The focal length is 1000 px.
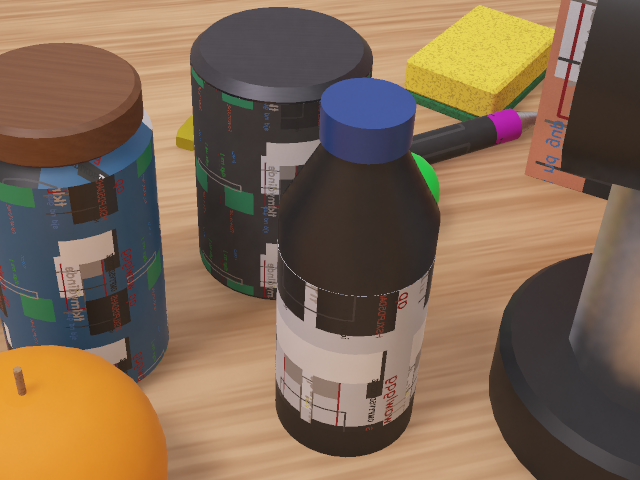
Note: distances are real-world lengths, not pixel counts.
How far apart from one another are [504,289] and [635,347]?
0.389ft

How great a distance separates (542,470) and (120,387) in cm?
15.8

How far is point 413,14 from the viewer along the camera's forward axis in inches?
26.14

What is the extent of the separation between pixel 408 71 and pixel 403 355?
254 mm

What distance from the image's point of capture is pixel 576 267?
41.8 cm

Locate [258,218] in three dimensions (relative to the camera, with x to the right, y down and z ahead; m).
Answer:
(-0.025, -0.009, 0.412)

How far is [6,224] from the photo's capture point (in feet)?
1.109

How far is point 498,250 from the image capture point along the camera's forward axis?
479 mm

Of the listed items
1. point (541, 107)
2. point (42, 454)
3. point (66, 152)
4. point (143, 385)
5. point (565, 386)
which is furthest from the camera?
point (541, 107)

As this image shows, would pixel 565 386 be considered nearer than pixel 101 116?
No

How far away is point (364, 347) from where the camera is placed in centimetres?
34.3

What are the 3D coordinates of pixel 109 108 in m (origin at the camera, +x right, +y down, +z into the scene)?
(-0.069, -0.043, 0.326)

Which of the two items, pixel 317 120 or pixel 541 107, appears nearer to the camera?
pixel 317 120

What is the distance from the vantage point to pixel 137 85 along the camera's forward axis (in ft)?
1.113

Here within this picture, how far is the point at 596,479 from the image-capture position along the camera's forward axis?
1.143 ft

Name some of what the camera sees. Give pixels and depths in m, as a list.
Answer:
- bottle (354, 274): 0.321 m
- can (260, 128): 0.384 m

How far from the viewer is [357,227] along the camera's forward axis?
0.316 metres

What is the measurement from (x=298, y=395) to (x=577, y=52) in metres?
0.223
